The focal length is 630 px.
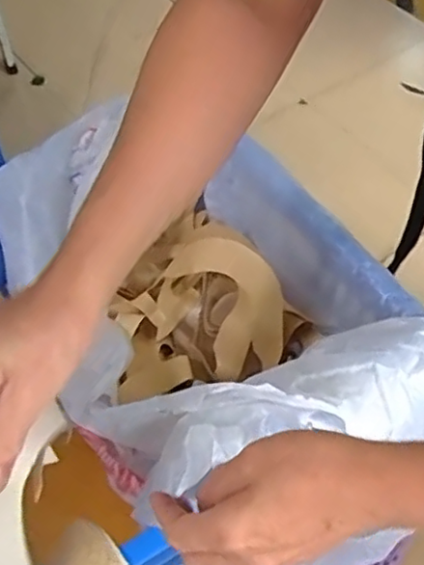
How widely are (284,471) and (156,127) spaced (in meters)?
0.203

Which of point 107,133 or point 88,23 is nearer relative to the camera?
point 107,133

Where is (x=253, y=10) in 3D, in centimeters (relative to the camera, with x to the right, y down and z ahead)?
(2.3, -15.3, 36.9)

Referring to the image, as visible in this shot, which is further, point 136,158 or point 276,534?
point 136,158

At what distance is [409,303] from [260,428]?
0.588ft

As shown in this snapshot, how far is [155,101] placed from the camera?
369mm

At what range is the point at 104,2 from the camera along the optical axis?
179.8 centimetres

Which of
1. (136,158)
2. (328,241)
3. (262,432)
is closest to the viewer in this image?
(136,158)

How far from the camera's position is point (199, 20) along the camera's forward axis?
368mm

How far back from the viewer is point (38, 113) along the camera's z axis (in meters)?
1.689

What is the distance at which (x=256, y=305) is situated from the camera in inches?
24.19

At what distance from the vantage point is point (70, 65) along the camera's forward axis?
1729 millimetres

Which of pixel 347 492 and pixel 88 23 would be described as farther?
pixel 88 23

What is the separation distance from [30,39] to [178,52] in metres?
1.437

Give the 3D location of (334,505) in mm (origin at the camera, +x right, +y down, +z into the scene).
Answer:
(57, 104, 286)

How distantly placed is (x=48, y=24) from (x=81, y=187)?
3.990 feet

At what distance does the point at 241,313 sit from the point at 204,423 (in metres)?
0.188

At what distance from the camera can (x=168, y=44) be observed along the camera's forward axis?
1.229ft

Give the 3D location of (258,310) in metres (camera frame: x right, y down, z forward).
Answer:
(0.045, 0.029, 0.611)

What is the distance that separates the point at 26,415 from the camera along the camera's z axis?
325mm

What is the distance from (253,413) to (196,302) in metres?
0.232

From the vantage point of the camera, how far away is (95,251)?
1.122 ft

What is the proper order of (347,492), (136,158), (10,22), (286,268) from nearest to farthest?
1. (347,492)
2. (136,158)
3. (286,268)
4. (10,22)
